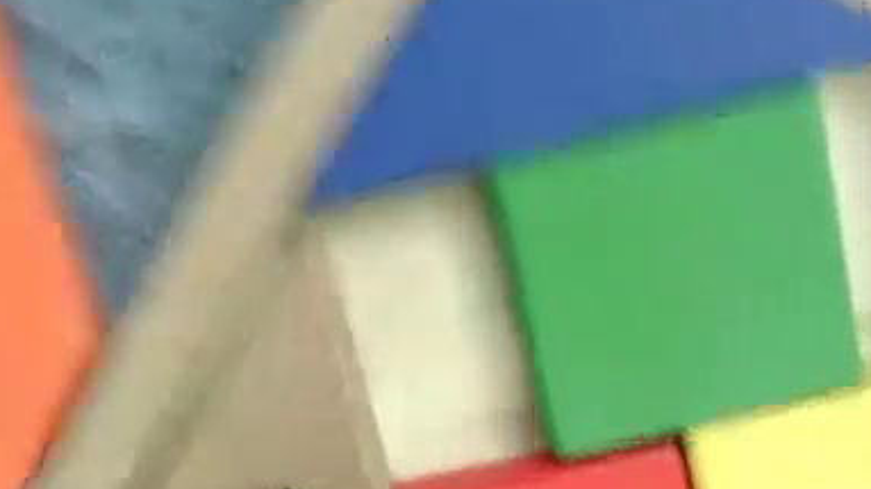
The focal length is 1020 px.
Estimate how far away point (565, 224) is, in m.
0.11
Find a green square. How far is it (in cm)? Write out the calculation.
Position in the image: (674, 246)
Endpoints: (522, 311), (840, 233)
Span in pixels = √((840 - 522)² + (311 - 233)²) = 327 px
Actual span ≈ 3.5 cm
Depth = focal length · actual span / span in pixels = 1020 · 3.5 / 327 = 10.9 cm
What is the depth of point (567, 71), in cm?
10.9
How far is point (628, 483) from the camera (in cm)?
11.9
